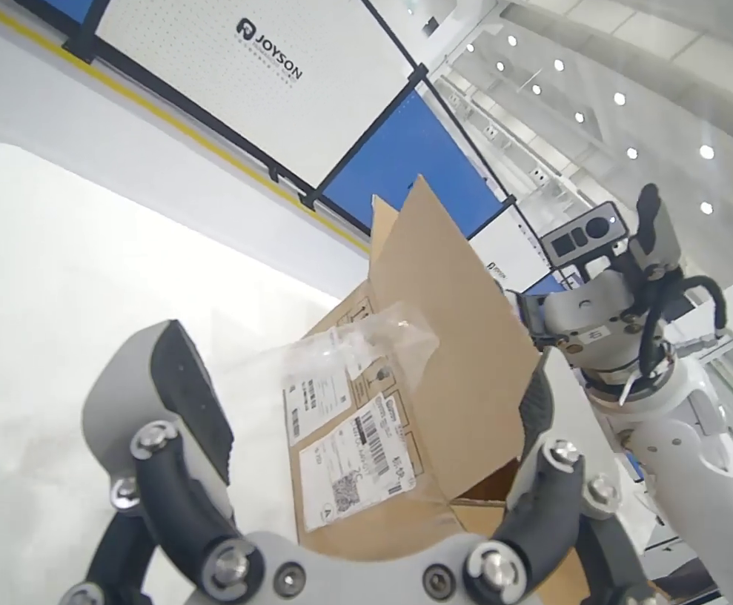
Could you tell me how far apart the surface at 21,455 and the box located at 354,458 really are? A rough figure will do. 0.23 m
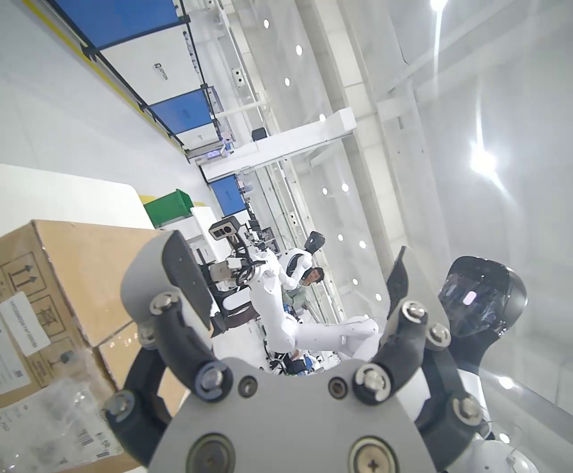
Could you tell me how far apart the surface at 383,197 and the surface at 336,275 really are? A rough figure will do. 3.04 m
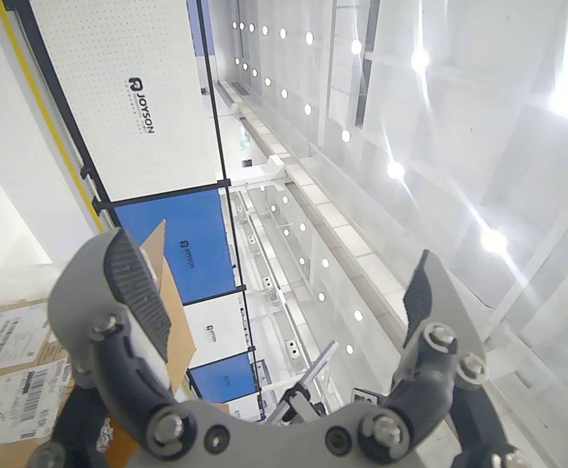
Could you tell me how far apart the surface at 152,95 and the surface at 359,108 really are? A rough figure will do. 5.29 m
